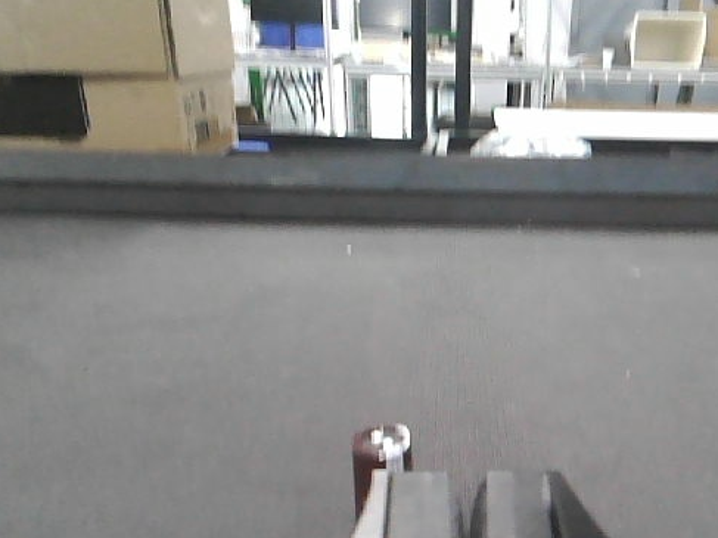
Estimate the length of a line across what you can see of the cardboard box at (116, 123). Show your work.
True size ≈ 8.4 cm
Edge pixels: (116, 78), (116, 149)
Apparent size = 149 - 78 = 71 px
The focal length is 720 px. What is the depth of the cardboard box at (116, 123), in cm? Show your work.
Depth = focal length × true size / apparent size = 720 × 8.4 / 71 = 85.2 cm
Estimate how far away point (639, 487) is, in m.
0.397
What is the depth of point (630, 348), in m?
0.567
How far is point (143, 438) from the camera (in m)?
0.436
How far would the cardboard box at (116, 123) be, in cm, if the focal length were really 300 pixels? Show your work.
Depth = focal length × true size / apparent size = 300 × 8.4 / 71 = 35.5 cm
